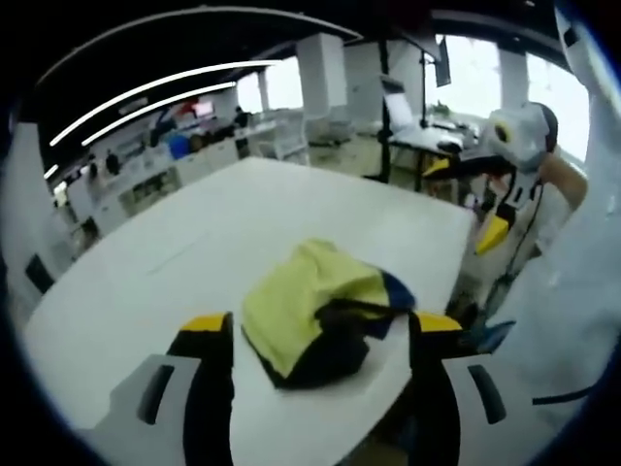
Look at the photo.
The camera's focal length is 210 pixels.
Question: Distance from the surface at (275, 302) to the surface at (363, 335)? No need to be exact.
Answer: Approximately 151 mm.

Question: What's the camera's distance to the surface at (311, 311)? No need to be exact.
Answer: Approximately 284 mm.

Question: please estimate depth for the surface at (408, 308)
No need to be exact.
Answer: Approximately 282 mm.

